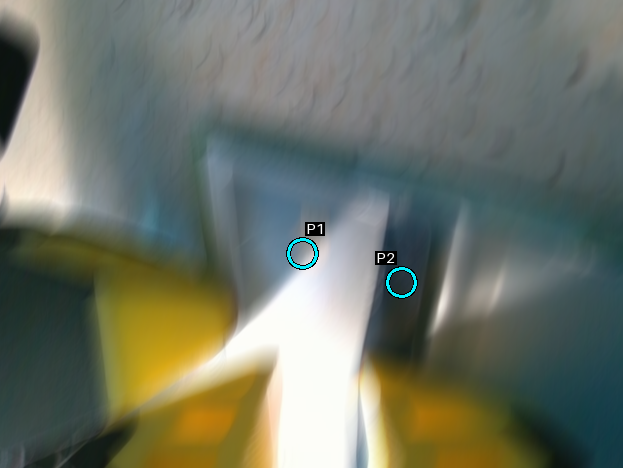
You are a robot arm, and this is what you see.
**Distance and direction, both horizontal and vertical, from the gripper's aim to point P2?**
1.6 centimetres to the right, then 3.1 centimetres up

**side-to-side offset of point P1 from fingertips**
0.4 centimetres to the left

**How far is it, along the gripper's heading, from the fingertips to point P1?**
Roughly 1.1 centimetres

